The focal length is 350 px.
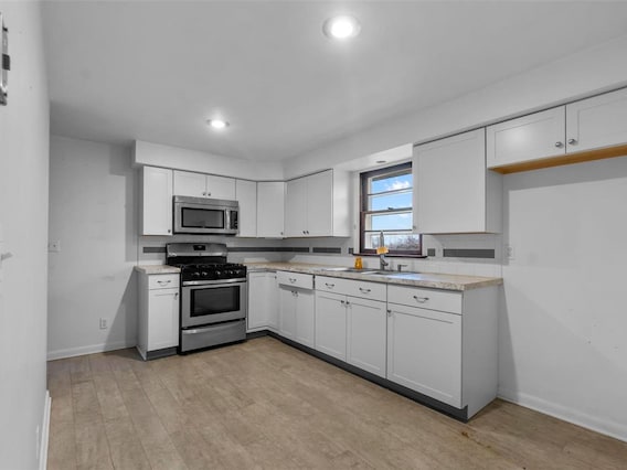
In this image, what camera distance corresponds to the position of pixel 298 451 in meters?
2.09

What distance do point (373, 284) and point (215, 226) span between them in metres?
2.41

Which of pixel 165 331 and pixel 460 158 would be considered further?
pixel 165 331

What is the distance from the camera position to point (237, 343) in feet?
14.0

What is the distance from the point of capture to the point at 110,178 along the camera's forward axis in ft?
13.7

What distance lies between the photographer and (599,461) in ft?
6.41

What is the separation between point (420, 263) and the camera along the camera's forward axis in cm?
346

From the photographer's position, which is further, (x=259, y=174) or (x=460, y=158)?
(x=259, y=174)

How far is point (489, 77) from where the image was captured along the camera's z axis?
2.42m

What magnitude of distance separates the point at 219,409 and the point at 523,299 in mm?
2493

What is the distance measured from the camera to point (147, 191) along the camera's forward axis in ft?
13.4

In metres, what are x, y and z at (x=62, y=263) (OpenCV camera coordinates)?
(-2.73, 0.31, 3.89)

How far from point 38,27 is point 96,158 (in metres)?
2.73

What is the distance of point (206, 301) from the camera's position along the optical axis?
13.3 ft

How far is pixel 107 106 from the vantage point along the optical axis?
3050 mm

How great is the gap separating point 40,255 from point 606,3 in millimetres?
3333

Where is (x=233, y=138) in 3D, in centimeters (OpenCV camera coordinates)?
(-89, -108, 391)

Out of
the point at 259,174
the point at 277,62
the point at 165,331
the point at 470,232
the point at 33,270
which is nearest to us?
the point at 33,270

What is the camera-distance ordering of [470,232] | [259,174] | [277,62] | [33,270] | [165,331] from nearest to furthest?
1. [33,270]
2. [277,62]
3. [470,232]
4. [165,331]
5. [259,174]

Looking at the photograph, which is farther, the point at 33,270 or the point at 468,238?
the point at 468,238

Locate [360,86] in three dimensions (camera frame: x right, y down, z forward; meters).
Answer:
(0.36, -1.12, 2.61)

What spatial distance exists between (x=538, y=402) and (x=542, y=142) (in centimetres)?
192

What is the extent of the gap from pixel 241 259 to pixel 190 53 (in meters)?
3.30
